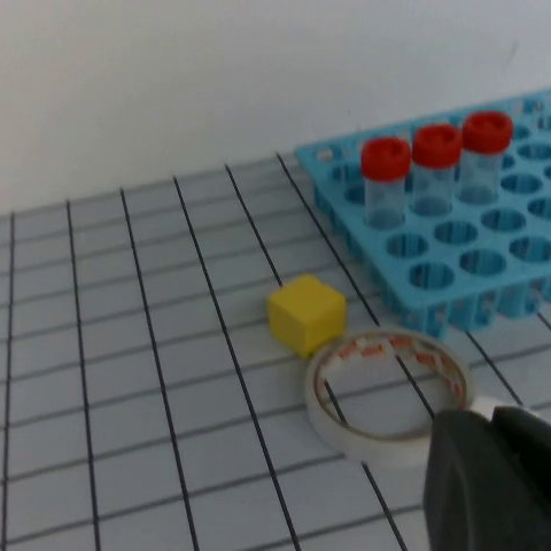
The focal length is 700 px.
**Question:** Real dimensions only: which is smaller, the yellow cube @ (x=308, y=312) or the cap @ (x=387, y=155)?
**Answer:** the cap

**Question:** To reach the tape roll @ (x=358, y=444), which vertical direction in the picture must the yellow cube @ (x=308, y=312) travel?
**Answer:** down

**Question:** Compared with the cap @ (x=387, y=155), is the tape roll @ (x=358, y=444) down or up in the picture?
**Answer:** down

